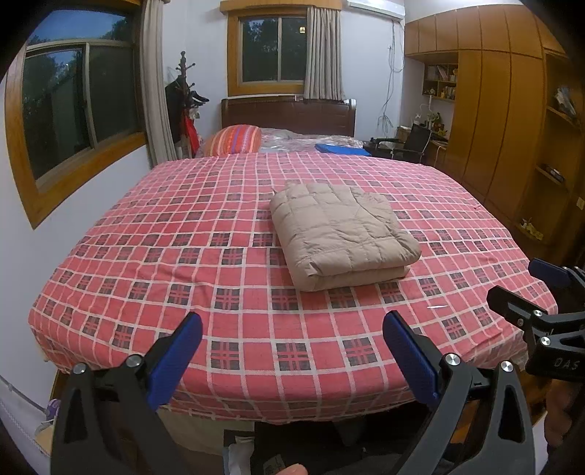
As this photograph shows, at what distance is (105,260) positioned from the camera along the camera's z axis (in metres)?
0.385

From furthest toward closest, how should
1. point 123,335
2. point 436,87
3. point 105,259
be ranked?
point 436,87
point 105,259
point 123,335

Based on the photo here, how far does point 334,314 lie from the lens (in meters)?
0.318

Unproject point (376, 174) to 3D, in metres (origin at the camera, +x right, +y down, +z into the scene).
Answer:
(0.333, -0.299, 0.826)

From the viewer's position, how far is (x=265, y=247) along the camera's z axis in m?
0.436

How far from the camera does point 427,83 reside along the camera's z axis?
7.182 ft

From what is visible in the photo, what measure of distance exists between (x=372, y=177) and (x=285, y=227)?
1.801 ft

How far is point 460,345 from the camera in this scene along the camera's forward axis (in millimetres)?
259

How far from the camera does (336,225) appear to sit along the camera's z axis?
378mm

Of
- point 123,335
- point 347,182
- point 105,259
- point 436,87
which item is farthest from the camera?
point 436,87

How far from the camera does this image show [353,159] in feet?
3.226

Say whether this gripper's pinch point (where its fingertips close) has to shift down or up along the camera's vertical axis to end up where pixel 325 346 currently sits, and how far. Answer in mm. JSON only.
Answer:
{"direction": "down", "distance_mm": 96}

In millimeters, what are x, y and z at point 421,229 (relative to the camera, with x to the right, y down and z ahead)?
(327, -50, 510)

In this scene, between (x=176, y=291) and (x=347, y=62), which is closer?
(x=176, y=291)

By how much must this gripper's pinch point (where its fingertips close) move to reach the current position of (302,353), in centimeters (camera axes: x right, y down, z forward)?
(1.2, 10.1, 14.0)

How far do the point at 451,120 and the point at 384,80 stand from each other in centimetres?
114.5

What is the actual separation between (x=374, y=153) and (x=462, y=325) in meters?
2.925

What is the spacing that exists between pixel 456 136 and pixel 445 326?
2.367 m

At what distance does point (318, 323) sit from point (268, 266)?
0.451ft

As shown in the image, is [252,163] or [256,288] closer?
[256,288]

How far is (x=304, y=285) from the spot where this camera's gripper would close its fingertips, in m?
0.192

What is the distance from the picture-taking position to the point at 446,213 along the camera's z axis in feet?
1.967

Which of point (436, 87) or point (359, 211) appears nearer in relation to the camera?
point (359, 211)

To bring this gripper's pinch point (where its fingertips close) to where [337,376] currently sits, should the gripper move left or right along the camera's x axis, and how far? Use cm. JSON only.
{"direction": "right", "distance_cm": 5.5}

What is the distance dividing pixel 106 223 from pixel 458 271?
0.947 m

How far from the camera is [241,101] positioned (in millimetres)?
2582

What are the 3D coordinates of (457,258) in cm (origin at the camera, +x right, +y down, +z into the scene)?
(38.6, 2.3, 42.6)
